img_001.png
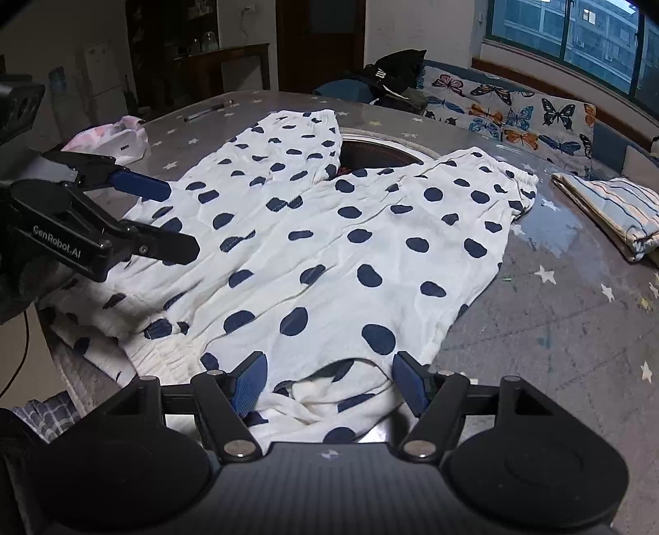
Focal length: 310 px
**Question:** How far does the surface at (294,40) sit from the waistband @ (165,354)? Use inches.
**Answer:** ~114.6 inches

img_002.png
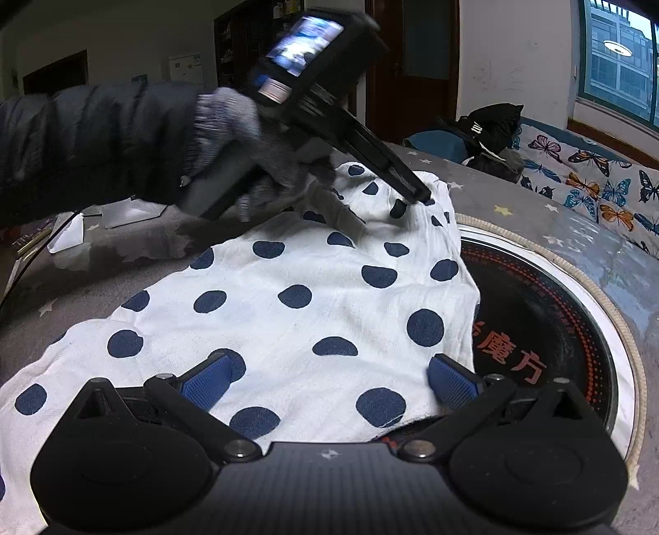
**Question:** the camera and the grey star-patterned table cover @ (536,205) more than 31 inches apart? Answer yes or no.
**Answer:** No

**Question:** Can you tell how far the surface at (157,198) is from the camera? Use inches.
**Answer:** ~8.1 inches

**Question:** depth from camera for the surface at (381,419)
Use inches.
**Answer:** ~4.8 inches

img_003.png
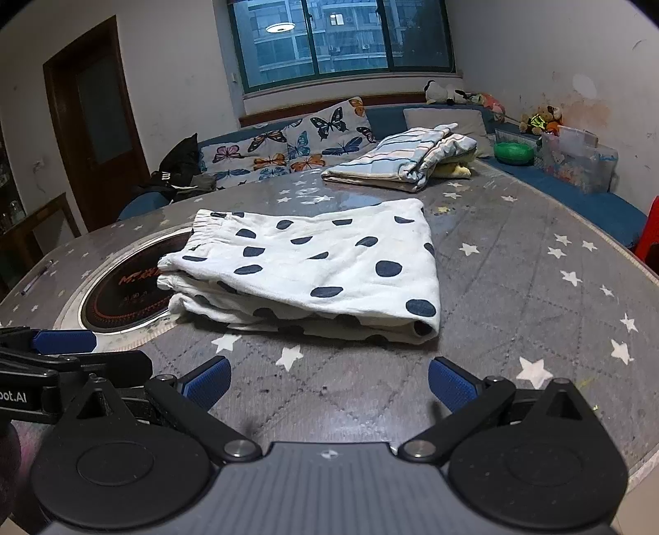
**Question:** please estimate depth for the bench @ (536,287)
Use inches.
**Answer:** ~8.6 inches

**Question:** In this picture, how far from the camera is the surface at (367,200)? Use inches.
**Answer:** ~16.6 inches

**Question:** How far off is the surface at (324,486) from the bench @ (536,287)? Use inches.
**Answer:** ~9.8 inches

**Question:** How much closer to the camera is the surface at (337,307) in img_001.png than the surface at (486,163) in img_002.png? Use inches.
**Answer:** 40.1 inches

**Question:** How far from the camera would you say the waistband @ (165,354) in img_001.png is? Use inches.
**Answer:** ~6.2 inches

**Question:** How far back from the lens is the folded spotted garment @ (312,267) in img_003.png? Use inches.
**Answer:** ~8.8 inches

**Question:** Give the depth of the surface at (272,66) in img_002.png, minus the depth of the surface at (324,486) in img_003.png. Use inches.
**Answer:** 4.0 inches

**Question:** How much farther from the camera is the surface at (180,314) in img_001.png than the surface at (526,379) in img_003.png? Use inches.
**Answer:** 1.1 inches

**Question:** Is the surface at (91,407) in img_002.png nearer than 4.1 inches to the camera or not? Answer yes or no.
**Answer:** Yes

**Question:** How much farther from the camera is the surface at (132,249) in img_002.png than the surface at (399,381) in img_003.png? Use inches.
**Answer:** 3.5 inches

